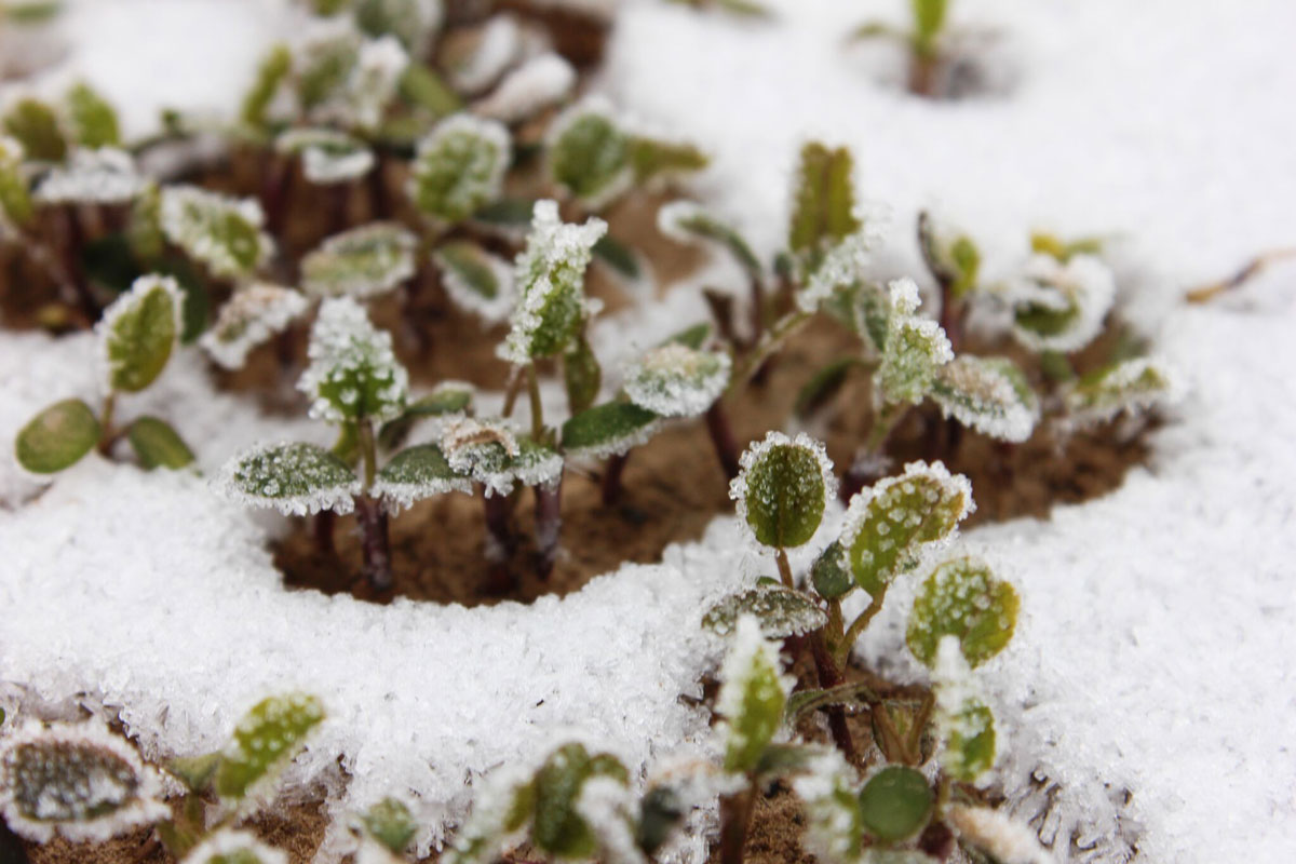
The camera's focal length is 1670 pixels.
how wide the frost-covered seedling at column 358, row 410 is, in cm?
2.2 cm

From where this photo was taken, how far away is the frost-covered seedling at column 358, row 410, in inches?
5.1 in

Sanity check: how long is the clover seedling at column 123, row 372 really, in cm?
1.9 cm

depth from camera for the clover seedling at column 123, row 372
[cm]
14.0 cm

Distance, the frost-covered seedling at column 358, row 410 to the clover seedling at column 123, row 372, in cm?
2.4 cm

